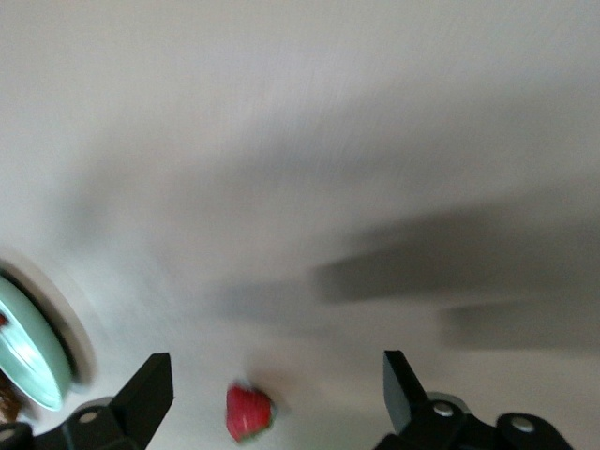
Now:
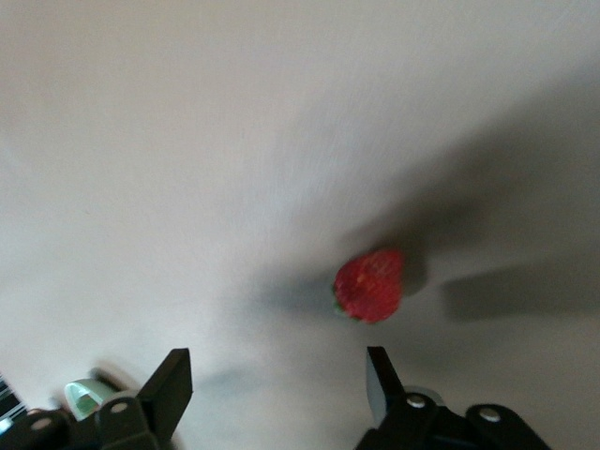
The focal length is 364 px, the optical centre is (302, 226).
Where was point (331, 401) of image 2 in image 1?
[284, 274]
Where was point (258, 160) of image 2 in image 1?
out of view
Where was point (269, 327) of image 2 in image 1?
[217, 166]
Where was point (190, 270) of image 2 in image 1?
[119, 83]
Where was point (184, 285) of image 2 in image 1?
[108, 111]
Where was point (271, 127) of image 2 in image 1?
out of view
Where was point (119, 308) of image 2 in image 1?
[20, 160]
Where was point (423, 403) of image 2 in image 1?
on the gripper
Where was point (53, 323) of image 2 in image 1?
out of view
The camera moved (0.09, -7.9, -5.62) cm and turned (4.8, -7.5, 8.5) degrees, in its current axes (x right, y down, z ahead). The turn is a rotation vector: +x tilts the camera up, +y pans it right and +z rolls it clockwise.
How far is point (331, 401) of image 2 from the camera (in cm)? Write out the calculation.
In image 1: (284, 274)
Lens distortion: small
Without the rotation = (284, 274) rotated by (-4.8, 7.5, -8.5) degrees = (341, 304)
Parallax in y = 304 − 401 = -97 px
Pixels from centre = 304 − 226 = 78 px
Depth = (focal length × move down − pixels from centre × move ahead) / parallax = (364 × (-7.9) − 78 × (-5.62)) / (-97) = (-2875.6 − (-438.36)) / (-97) = -2437.24 / (-97) = 25.1 cm
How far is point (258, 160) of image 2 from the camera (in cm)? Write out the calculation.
In image 1: out of view, so can't triangulate
Depth ≈ 19.0 cm
